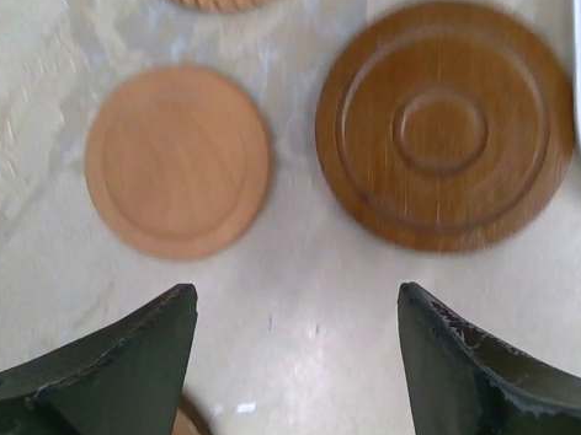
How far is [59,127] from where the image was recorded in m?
0.240

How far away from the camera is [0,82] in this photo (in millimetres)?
244

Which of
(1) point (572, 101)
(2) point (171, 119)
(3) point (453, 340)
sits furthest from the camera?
(2) point (171, 119)

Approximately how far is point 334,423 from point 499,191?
13.2 cm

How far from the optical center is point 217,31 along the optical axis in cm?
22.3

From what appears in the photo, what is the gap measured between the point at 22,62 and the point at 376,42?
0.564 ft

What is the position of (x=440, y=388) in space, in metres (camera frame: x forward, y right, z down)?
(0.096, 0.031, 0.035)

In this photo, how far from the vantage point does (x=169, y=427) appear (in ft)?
0.403

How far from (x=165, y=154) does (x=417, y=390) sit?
158 mm

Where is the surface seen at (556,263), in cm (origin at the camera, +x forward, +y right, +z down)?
(20.4, 11.8, 2.1)

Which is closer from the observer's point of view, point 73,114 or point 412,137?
point 412,137

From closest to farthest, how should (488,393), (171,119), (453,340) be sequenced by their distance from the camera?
(488,393) < (453,340) < (171,119)

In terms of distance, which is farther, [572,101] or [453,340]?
[572,101]

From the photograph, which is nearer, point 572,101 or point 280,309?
point 572,101

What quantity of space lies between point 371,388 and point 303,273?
0.063 metres

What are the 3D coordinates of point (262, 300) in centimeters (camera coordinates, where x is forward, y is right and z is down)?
(22.8, -1.3, 3.9)

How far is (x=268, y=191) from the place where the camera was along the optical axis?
224 millimetres

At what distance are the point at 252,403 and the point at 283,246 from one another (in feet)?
0.257

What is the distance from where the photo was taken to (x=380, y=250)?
8.54 inches

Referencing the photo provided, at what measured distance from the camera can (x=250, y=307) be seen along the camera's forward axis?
0.752 ft

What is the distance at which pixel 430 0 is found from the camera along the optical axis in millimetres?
197

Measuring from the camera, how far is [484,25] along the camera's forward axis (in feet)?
0.639

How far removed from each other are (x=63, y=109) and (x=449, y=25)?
185 millimetres
